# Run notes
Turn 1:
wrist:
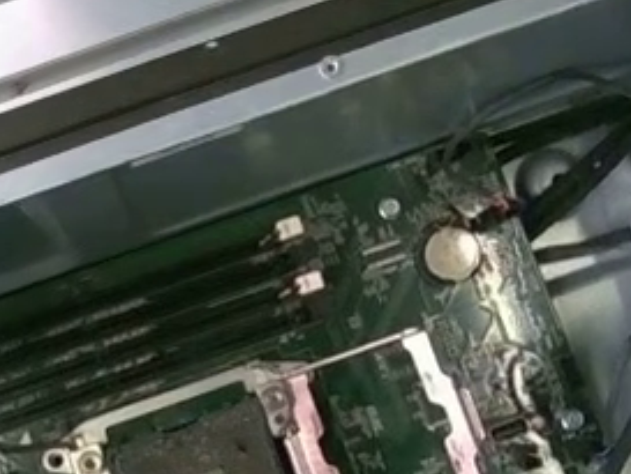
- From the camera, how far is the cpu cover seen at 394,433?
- about 33.5 cm
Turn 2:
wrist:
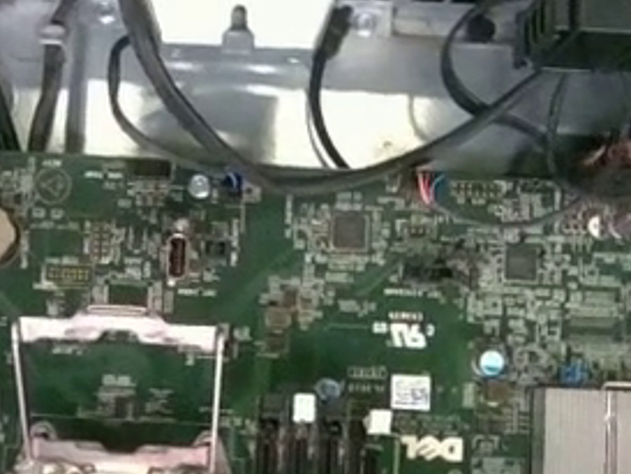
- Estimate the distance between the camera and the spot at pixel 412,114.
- about 34.2 cm
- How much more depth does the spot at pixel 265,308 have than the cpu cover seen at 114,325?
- about 5.7 cm
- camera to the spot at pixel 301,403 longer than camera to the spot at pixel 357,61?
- no
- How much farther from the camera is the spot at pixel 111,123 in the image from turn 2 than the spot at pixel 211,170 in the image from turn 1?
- 5.9 cm
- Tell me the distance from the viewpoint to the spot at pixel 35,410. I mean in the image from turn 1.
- about 31.7 cm
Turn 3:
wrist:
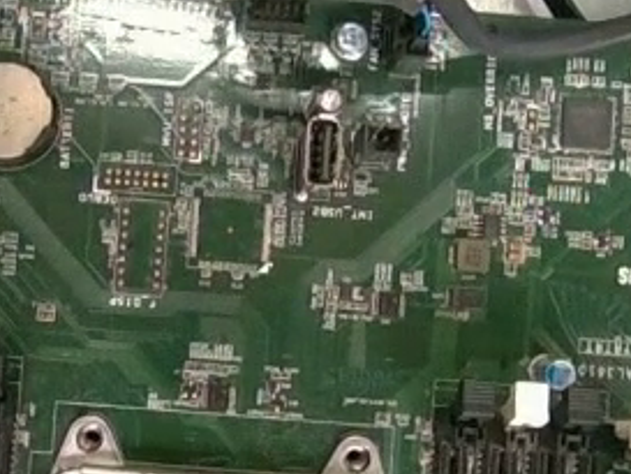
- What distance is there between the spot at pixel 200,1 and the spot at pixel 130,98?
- about 2.5 cm
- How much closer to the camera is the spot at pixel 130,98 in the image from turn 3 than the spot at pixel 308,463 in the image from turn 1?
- 12.7 cm
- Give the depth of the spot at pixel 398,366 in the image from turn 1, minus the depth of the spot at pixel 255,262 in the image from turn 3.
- 14.6 cm
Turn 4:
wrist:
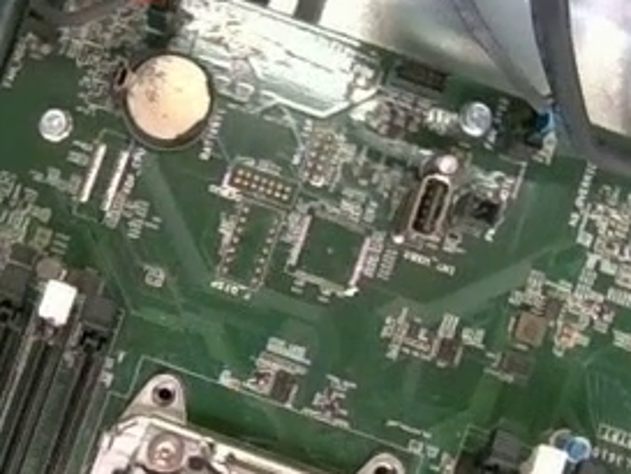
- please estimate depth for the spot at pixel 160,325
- about 21.5 cm
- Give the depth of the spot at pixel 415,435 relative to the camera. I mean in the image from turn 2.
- about 30.9 cm
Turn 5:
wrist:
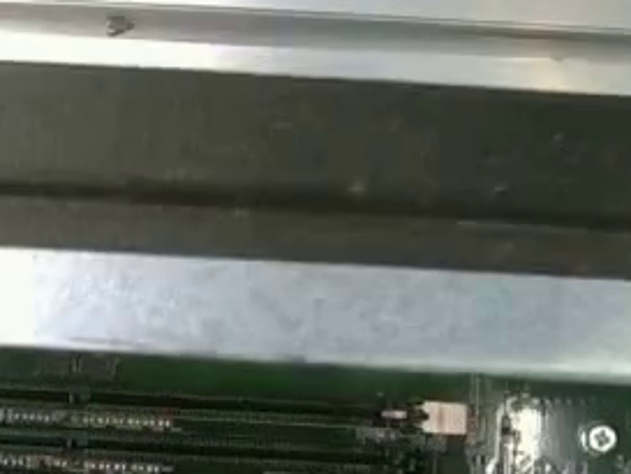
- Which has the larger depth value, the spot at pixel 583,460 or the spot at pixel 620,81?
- the spot at pixel 620,81
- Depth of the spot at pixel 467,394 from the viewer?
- about 21.1 cm
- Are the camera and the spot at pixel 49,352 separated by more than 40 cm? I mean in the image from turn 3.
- no
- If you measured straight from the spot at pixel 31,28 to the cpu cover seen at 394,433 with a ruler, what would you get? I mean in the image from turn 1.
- about 21.4 cm
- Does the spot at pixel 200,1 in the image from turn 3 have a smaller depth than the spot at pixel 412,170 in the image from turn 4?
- yes
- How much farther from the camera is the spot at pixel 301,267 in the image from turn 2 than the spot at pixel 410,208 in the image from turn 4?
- 9.7 cm
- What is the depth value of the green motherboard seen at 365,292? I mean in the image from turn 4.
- about 22.4 cm
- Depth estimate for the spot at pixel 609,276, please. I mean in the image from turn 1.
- about 37.1 cm
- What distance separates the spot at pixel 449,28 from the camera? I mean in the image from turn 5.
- about 25.3 cm
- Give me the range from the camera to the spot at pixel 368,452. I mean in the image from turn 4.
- about 21.9 cm
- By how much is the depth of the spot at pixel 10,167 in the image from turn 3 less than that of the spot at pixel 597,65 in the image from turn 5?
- 6.9 cm
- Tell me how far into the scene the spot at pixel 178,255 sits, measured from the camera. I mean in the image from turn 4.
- about 21.8 cm
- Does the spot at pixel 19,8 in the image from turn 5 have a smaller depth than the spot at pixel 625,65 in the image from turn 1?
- yes
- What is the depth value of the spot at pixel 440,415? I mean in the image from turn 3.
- about 19.5 cm
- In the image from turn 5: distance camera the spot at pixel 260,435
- about 20.2 cm
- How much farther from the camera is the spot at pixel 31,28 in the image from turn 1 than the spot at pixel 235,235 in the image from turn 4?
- 14.7 cm
